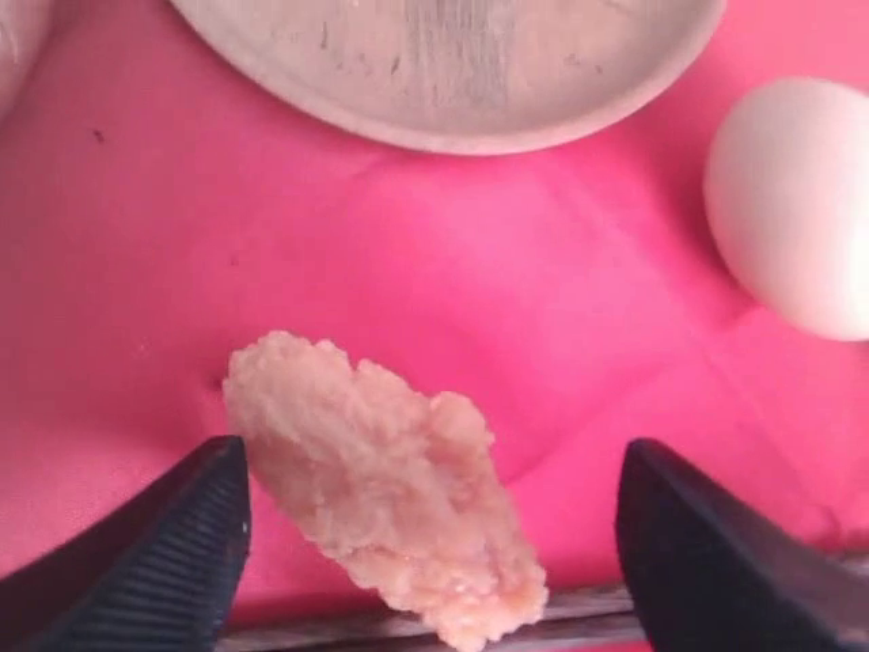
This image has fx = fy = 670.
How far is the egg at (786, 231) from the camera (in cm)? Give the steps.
Real span ≈ 5.1 cm
Edges: (786, 79), (786, 318)
Span in the image = 318 - 79 = 239 px
Depth = focal length × real span / span in the image = 670 × 5.1 / 239 = 14.3 cm
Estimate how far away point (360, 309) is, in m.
0.147
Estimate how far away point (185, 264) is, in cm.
14.4
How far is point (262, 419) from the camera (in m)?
0.116
